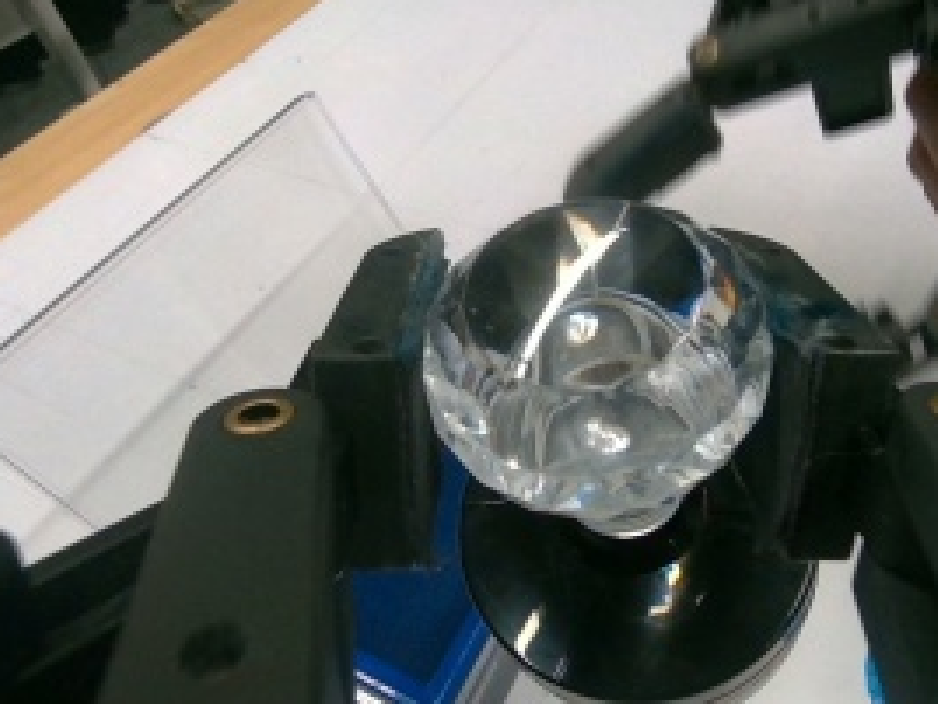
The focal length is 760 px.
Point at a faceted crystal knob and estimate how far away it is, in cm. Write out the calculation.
Position in the image: (600, 341)
Endpoints: (446, 281), (743, 430)
Size in the image = √((743 - 446)² + (430 - 281)²) = 332 px
Physical size ≈ 4.0 cm
Depth = focal length × physical size / size in the image = 760 × 4.0 / 332 = 9.2 cm
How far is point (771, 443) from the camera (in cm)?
9.2
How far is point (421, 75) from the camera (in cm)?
42.2
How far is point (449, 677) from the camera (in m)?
0.196
